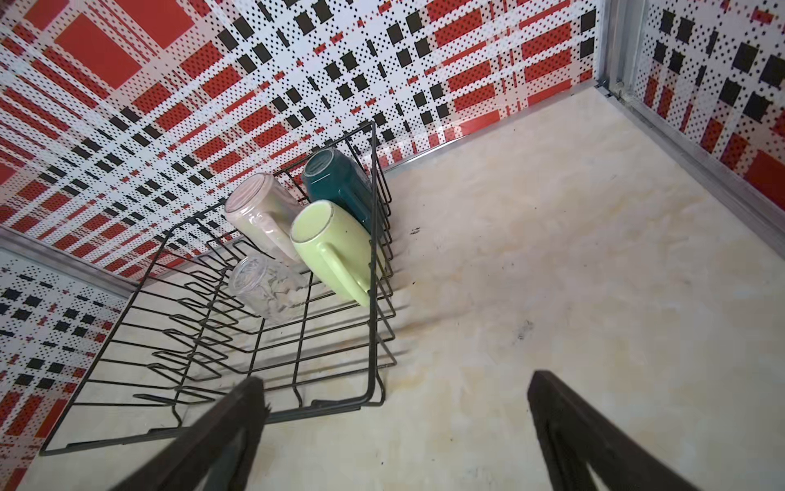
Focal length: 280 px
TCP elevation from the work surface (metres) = 0.196
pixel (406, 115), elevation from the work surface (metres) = 0.048
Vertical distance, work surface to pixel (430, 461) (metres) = 0.000
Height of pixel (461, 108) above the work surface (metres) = 0.019
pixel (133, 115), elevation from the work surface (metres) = 0.264
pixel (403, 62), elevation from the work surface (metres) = 0.125
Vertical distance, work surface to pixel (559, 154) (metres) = 0.000
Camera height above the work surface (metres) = 0.291
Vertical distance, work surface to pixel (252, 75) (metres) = 0.218
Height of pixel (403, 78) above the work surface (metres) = 0.106
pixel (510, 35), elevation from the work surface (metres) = 0.090
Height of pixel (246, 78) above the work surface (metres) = 0.219
